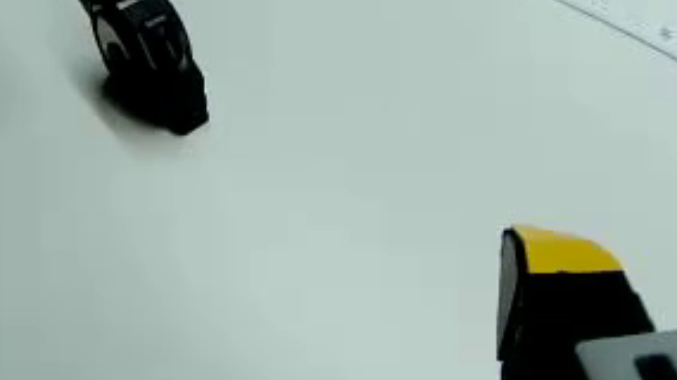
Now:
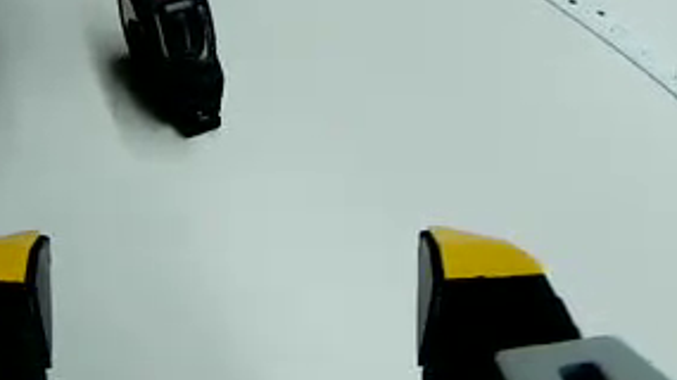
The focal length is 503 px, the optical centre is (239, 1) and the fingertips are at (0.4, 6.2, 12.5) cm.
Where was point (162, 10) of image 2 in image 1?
[144, 28]
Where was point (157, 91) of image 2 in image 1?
[144, 101]
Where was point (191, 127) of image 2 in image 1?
[184, 127]
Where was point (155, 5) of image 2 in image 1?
[136, 25]
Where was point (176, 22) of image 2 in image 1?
[158, 36]
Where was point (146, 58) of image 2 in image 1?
[131, 74]
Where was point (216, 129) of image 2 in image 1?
[204, 125]
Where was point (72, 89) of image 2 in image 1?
[64, 113]
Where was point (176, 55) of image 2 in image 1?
[163, 66]
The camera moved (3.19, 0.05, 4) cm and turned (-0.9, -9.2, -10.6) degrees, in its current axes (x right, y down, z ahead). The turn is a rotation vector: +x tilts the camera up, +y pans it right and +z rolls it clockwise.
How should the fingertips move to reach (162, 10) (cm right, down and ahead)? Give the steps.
Match in image 1: (144, 28)
Lens distortion: small
With the camera's turn undone = (144, 28) rotated by (0.9, 9.2, 10.6) degrees = (223, 9)
Parallax in x = 223 - 162 = 61 px
Pixels from centre = 223 - 239 = -16 px
Depth = (focal length * move right - pixels from centre * move ahead) / parallax = (503 * 3.19 - (-16) * 4) / 61 = (1604.57 - (-64)) / 61 = 1668.57 / 61 = 27.4 cm
Right of the camera = (x - centre x) * depth / focal length = (162 - 239) * 27.4 / 503 = -4.2 cm
Down from the camera = (y - centre y) * depth / focal length = (10 - 1) * 27.4 / 503 = 0.5 cm
From the fingertips = (right, down, depth) - fingertips = (-4.2, 0.5, 27.4) - (0.4, 6.2, 12.5) = (-4.6, -5.7, 14.9) cm
If I closed now, would that point be between the fingertips? no
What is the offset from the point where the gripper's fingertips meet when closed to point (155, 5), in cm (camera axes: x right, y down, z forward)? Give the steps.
Match in image 1: (136, 25)
Lens distortion: small
With the camera's turn undone = (136, 25) rotated by (0.9, 9.2, 10.6) degrees = (216, 5)
Parallax in x = 216 - 155 = 61 px
Pixels from centre = 216 - 239 = -23 px
Depth = (focal length * move right - pixels from centre * move ahead) / parallax = (503 * 3.19 - (-23) * 4) / 61 = (1604.57 - (-92)) / 61 = 1696.57 / 61 = 27.8 cm
Right of the camera = (x - centre x) * depth / focal length = (155 - 239) * 27.8 / 503 = -4.6 cm
Down from the camera = (y - centre y) * depth / focal length = (5 - 1) * 27.8 / 503 = 0.2 cm
From the fingertips = (right, down, depth) - fingertips = (-4.6, 0.2, 27.8) - (0.4, 6.2, 12.5) = (-5.0, -6.0, 15.3) cm
If I closed now, would that point be between the fingertips? no
